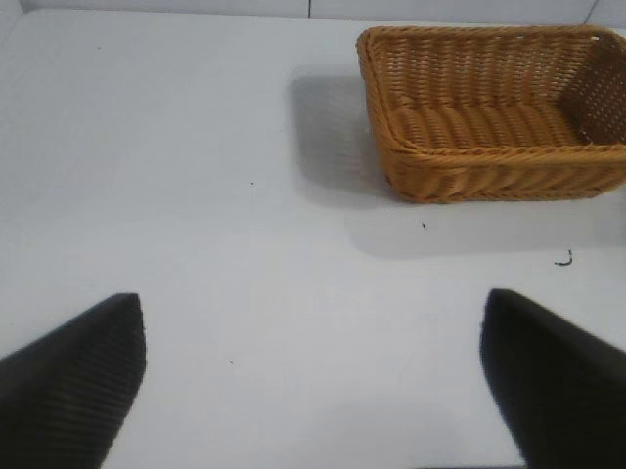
Work out how far the basket at (411,156) is from the camera's viewpoint. about 39.7 centimetres
What's the camera depth reading for the spot at pixel (69,386)? about 9.0 centimetres
Depth check: which is nearer the camera, the spot at pixel (410,386) or the spot at pixel (156,26)? the spot at pixel (410,386)
Tell me how far into the scene the spot at pixel (436,325) sits, measured from the camera. about 40.1 centimetres
